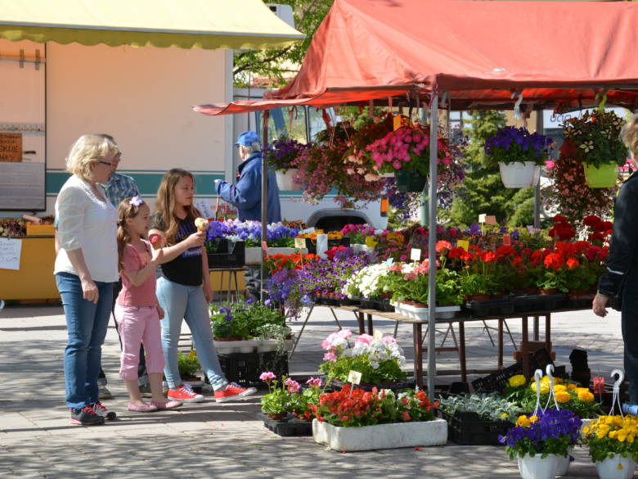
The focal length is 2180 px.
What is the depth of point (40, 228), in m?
25.953
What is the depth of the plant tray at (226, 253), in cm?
1876.6
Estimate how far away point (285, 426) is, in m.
13.203
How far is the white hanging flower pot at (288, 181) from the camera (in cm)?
1758.6
